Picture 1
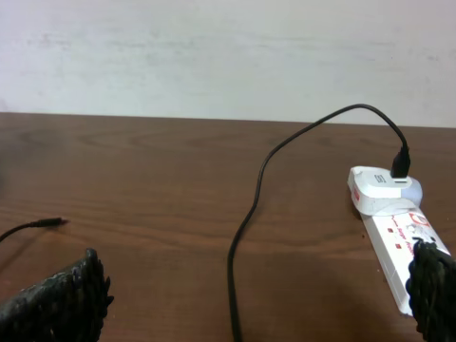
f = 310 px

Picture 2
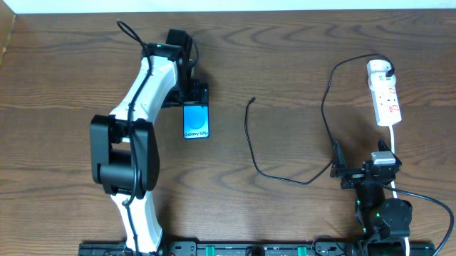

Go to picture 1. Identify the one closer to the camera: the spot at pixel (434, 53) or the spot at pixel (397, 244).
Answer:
spot at pixel (397, 244)
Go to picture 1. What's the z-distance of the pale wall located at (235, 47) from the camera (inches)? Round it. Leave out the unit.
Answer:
22
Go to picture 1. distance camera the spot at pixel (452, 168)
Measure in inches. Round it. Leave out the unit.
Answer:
18
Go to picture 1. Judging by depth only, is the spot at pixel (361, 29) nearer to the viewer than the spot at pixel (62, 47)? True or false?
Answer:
true
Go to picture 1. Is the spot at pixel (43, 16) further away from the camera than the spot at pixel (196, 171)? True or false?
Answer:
true
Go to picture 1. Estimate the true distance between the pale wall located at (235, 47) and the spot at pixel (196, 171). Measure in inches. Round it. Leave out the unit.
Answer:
10
